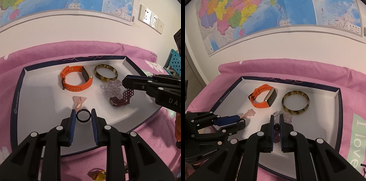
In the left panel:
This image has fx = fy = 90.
The spot at pixel (37, 22) appears at a camera distance of 15.4 centimeters.
The spot at pixel (55, 82) appears at a camera distance of 16.9 centimeters.
The spot at pixel (122, 65) appears at a camera distance of 25.9 centimeters.
The spot at pixel (54, 19) appears at a camera distance of 16.9 centimeters.
The spot at pixel (86, 56) appears at a camera distance of 20.5 centimeters.
The spot at pixel (35, 50) appears at a camera distance of 20.2 centimeters.
